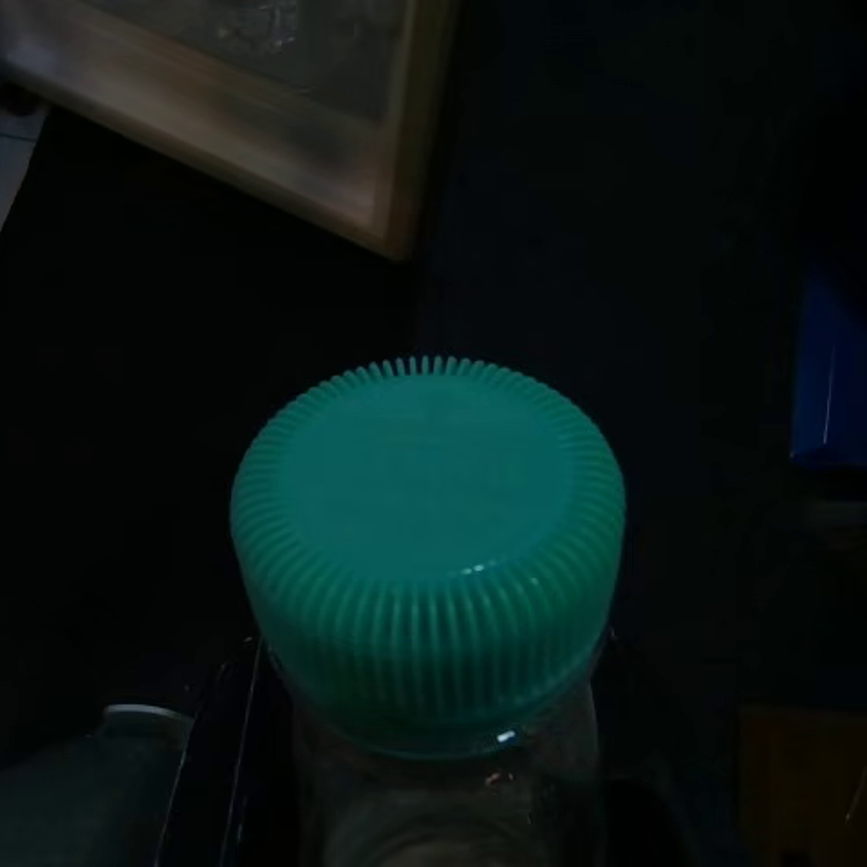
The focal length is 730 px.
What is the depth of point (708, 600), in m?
0.621
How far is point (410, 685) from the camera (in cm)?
6.2
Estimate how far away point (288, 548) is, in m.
0.060
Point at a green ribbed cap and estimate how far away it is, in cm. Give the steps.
Pixel: (428, 506)
Edge pixels: (237, 554), (618, 554)
Apparent span = 618 - 237 = 381 px
Actual span: about 3.3 cm
Distance = focal length * actual span / apparent span = 730 * 3.3 / 381 = 6.3 cm
